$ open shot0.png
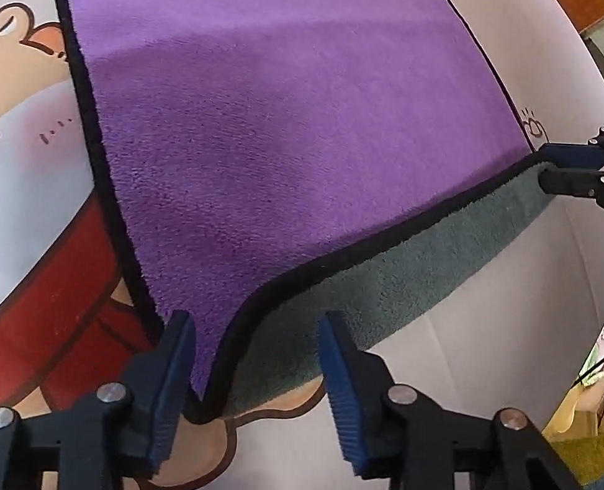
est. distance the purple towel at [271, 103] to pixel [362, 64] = 6.8 centimeters
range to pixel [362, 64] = 19.7 centimeters
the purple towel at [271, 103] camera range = 16.7 centimeters
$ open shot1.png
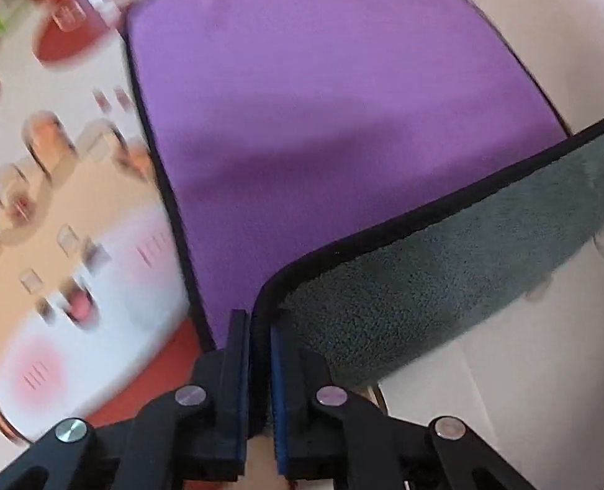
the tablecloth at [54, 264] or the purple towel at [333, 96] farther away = the purple towel
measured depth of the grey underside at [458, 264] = 16.8 centimeters
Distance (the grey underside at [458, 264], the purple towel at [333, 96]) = 12.3 centimeters
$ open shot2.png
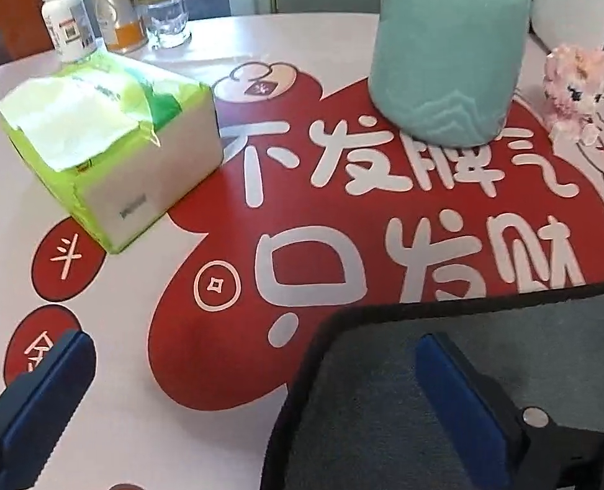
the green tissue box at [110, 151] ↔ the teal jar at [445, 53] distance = 20.0 centimeters
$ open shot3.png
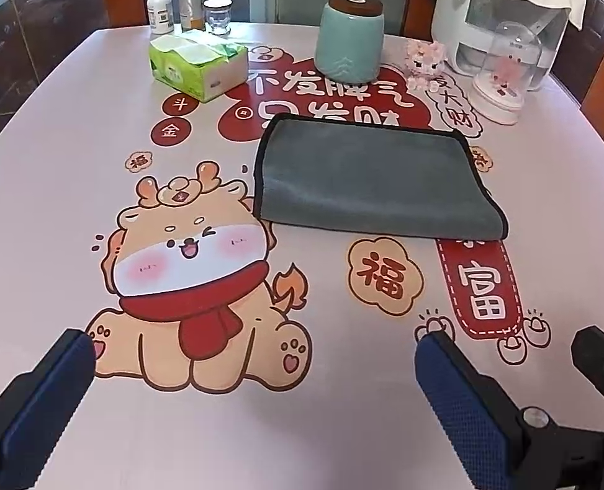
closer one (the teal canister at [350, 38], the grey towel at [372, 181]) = the grey towel
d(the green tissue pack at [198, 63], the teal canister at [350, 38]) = 23.5 centimeters
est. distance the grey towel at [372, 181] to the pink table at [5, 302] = 43.6 centimeters
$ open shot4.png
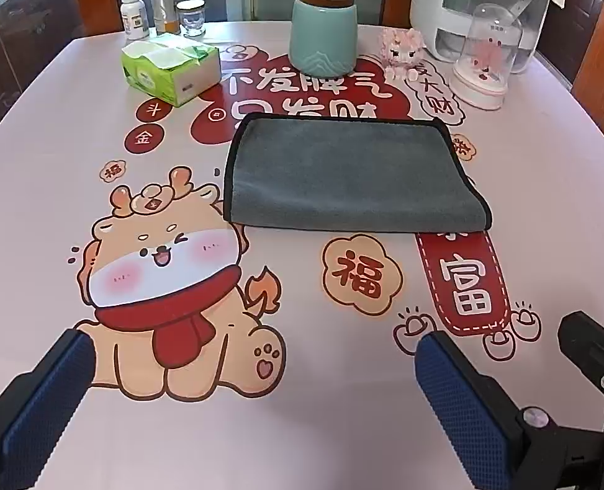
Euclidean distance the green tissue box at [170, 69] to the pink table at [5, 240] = 32.0 centimeters
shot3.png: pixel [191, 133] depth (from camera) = 48.5 centimeters
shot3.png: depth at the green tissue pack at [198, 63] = 48.0 centimeters
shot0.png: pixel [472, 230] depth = 19.2 centimeters
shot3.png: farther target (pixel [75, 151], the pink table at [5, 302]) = pixel [75, 151]
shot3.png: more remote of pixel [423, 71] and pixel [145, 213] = pixel [423, 71]
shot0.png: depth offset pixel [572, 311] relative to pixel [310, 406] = 10.4 centimeters
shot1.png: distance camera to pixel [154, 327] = 17.5 centimeters
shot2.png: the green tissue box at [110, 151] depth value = 16.9 centimeters
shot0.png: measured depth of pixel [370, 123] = 18.9 centimeters
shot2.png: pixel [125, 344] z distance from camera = 17.6 centimeters
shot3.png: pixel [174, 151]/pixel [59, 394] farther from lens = pixel [174, 151]
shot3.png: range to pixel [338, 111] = 54.2 centimeters
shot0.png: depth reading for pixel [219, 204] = 14.8 centimeters
